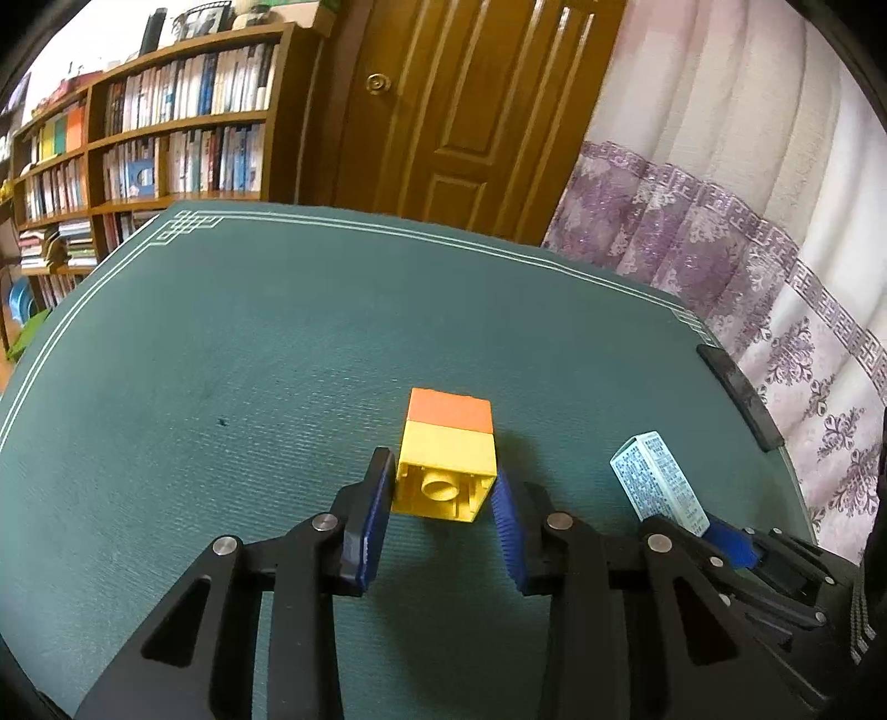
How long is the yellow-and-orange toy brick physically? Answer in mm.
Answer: 48 millimeters
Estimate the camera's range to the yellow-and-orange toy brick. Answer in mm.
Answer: 110 millimeters
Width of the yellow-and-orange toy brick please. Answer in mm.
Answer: 31 millimeters
